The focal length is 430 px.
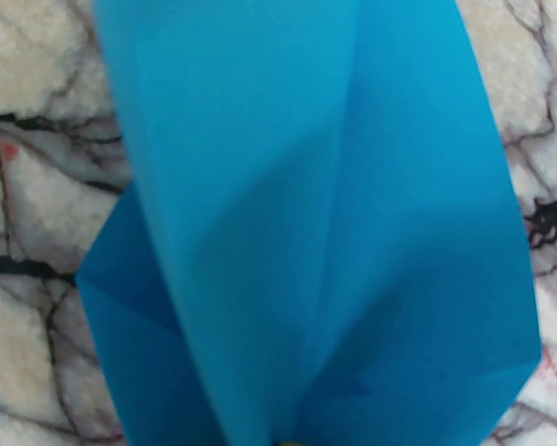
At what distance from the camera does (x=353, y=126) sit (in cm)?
9.2

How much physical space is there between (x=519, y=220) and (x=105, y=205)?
0.326 feet

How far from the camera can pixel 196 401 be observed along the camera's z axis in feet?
0.275

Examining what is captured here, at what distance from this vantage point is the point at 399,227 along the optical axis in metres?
0.092

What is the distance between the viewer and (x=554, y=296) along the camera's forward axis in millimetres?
101

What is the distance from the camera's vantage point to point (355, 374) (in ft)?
0.288

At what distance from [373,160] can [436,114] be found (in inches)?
0.81

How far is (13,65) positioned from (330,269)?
0.298ft

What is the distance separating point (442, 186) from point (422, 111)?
1.8 cm

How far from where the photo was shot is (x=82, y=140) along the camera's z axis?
0.088m

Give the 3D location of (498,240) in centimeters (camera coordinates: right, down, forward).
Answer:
(5.4, 0.4, 9.6)

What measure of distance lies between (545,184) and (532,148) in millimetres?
11

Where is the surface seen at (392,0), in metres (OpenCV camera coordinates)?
(0.029, -0.056, 0.095)

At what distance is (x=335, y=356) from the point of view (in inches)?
3.47

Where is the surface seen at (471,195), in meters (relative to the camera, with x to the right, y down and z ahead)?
(0.046, -0.007, 0.095)

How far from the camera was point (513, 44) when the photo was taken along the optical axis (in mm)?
101

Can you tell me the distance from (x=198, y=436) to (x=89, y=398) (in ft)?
0.089

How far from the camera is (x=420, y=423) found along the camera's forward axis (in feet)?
0.281
